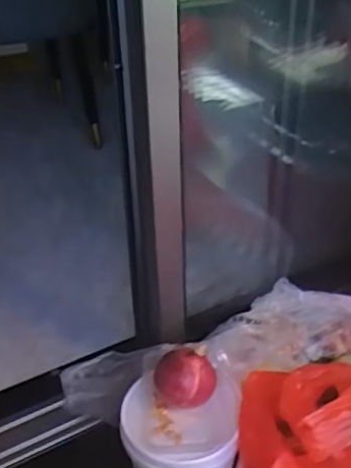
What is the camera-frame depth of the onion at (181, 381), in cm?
75.1
